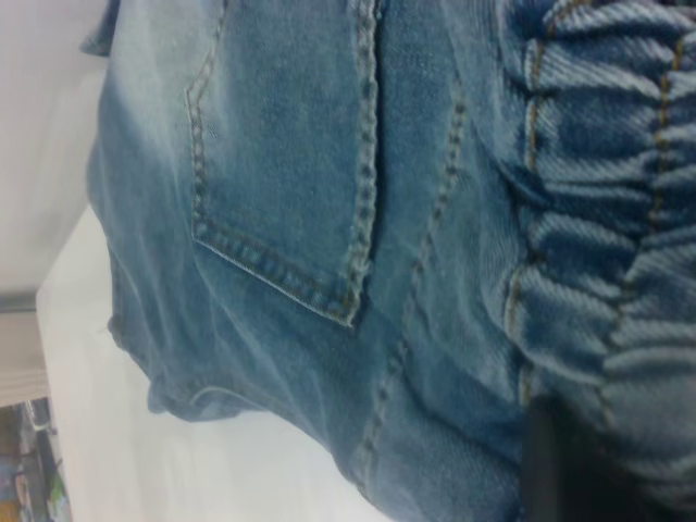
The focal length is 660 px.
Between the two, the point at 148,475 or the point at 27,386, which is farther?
the point at 27,386

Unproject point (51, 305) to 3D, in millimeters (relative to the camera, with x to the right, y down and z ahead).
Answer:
(-389, 51, 891)

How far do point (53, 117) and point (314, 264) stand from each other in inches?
16.19

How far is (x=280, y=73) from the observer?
0.772ft

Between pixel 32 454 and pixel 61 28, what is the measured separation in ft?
6.42

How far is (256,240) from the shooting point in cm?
26.5

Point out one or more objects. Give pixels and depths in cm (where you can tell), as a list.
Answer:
- waistband [609,218]
- pocket [288,163]: 24.2 cm

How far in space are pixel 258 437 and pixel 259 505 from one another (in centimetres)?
3.7

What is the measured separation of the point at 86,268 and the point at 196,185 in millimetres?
433

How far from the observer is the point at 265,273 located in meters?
0.26

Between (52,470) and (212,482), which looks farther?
(52,470)

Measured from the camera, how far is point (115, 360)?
60.8cm

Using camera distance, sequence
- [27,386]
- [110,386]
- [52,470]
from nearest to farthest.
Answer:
[110,386] < [27,386] < [52,470]

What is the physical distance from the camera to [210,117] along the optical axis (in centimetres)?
28.4

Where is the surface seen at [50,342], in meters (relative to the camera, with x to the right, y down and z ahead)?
(-0.402, 0.103, 0.919)

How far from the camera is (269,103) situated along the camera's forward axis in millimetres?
244

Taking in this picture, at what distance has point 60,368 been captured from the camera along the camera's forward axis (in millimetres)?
875

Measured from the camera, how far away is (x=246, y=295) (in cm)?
26.7
